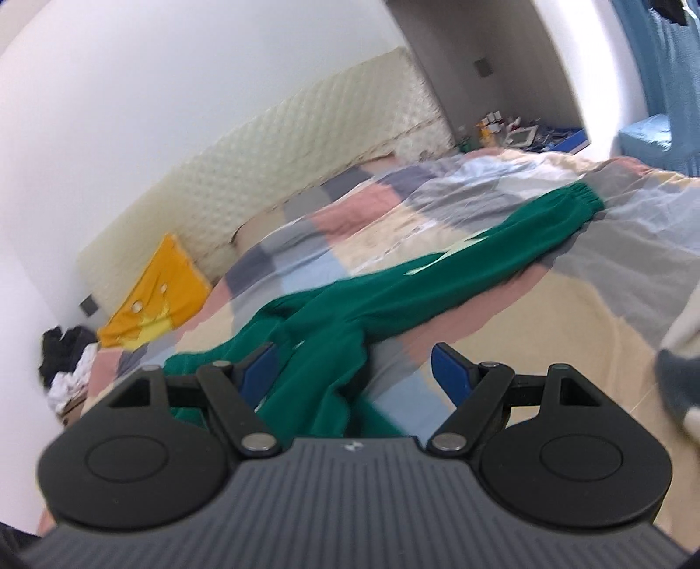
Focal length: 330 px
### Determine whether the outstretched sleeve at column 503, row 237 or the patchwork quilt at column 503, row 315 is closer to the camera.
the patchwork quilt

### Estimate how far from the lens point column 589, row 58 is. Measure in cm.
around 85.2 centimetres

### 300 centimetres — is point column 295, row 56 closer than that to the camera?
yes

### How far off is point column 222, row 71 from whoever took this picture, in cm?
around 109.2 centimetres

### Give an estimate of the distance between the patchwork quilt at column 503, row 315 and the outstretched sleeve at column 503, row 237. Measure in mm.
around 141 millimetres

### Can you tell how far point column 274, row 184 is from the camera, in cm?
around 120.1 centimetres

